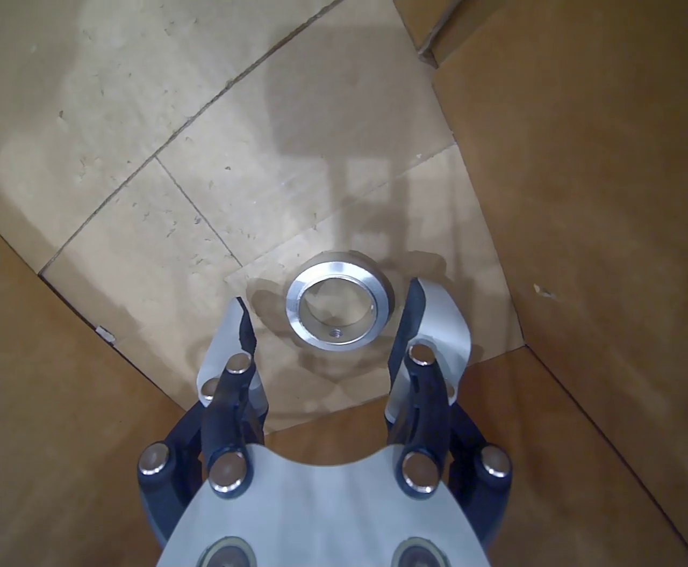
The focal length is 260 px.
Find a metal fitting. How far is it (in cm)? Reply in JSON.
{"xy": [350, 266], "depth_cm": 12.3}
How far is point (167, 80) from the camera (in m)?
0.099
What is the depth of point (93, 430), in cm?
13.1
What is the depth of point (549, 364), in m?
0.122
